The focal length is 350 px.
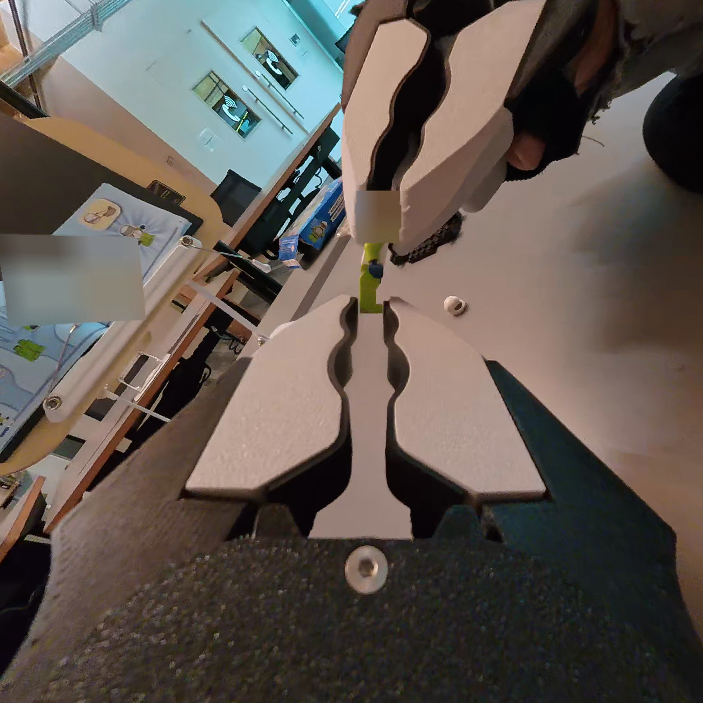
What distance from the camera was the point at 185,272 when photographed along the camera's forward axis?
1.298 feet

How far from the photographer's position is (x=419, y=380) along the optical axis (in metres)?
0.088

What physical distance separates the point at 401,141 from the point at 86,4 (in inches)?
223.30

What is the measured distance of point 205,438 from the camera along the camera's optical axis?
2.96 inches

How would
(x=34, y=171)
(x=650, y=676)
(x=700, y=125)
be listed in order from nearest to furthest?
(x=650, y=676) → (x=700, y=125) → (x=34, y=171)

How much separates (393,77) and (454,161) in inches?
1.93

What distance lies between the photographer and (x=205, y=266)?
2.116 metres

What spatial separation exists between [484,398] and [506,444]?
0.042 feet

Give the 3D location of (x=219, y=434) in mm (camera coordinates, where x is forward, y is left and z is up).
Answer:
(76, 27, -16)

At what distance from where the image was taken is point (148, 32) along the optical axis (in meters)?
4.055

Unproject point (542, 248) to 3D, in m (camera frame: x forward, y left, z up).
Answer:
(0.229, -0.131, 0.071)

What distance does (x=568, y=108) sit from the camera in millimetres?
123

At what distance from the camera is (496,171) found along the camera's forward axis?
135 mm

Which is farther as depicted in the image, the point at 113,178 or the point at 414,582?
the point at 113,178

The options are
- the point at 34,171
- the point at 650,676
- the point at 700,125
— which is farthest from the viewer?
the point at 34,171

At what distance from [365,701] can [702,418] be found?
154mm

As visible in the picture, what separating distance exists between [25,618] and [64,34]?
482.3 centimetres

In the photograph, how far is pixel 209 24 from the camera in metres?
4.399

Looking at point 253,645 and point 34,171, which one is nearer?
point 253,645

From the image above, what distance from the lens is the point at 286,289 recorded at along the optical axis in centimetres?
66.5

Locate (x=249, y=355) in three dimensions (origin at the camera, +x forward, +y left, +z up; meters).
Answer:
(0.605, 0.168, -0.002)
